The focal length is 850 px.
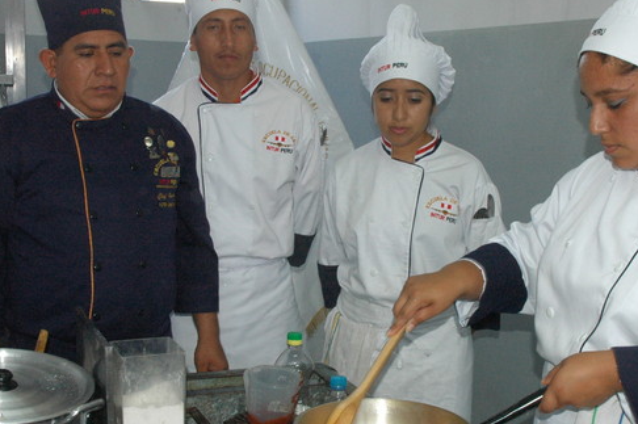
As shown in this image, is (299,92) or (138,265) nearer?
(138,265)

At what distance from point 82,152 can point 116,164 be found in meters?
0.08

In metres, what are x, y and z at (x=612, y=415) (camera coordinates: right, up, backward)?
(0.51, -0.36, -1.49)

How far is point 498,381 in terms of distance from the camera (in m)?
2.98

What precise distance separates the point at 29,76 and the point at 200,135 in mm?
1773

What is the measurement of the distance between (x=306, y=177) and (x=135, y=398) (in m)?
1.57

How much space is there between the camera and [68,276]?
6.37 feet

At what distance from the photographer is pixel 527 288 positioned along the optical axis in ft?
5.97

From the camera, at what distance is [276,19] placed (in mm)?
3510

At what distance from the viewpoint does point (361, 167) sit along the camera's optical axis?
9.06ft

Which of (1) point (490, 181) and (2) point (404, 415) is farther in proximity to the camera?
(1) point (490, 181)

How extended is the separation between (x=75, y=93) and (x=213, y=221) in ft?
2.77

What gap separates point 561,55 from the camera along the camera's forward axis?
2.67 meters

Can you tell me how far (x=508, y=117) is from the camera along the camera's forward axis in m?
2.90

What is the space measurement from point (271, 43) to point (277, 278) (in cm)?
113

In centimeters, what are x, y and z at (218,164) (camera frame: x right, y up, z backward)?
(-33, 15, -281)

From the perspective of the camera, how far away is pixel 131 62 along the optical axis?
439 centimetres

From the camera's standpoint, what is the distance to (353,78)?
4036 mm

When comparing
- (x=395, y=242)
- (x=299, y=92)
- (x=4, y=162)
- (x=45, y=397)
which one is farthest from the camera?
(x=299, y=92)

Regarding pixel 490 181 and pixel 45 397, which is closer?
pixel 45 397

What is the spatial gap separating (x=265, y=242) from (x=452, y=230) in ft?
2.00

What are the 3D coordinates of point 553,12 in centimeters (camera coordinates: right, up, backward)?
(74, 63, -272)

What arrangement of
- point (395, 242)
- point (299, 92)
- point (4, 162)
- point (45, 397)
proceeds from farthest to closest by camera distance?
1. point (299, 92)
2. point (395, 242)
3. point (4, 162)
4. point (45, 397)
